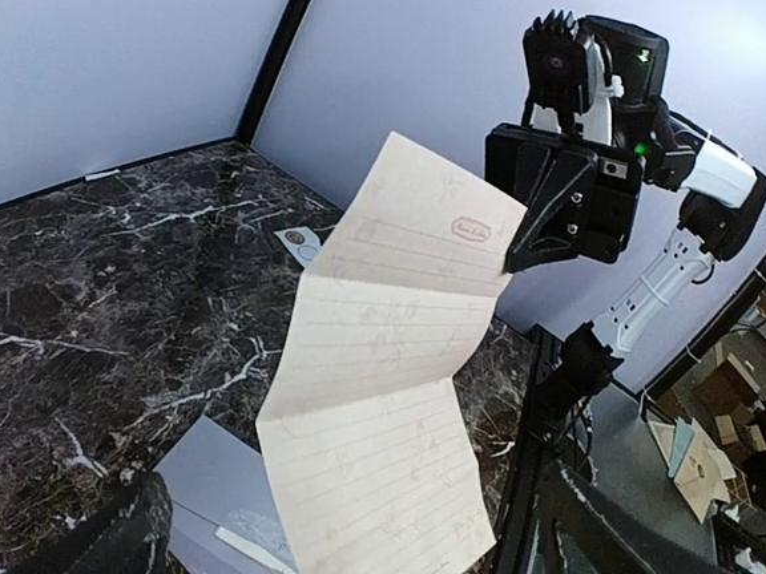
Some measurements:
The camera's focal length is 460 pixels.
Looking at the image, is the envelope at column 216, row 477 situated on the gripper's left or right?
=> Left.
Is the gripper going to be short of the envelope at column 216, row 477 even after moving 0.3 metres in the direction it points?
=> No.
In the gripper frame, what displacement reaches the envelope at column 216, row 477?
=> Left: 0.117 metres / down: 0.237 metres / forward: 0.187 metres.
